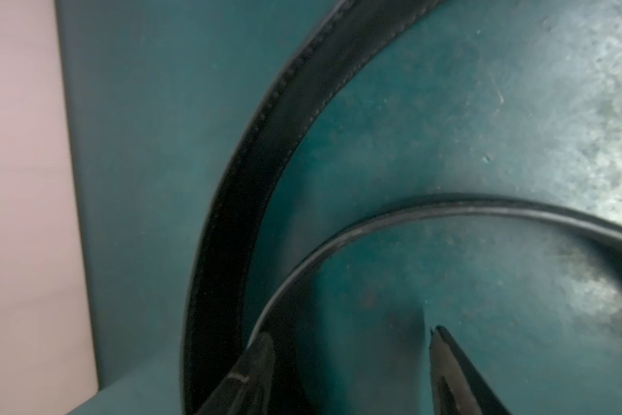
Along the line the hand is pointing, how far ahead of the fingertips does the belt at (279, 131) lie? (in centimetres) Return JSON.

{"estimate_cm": 5}

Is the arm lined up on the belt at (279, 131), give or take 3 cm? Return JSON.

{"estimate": false}

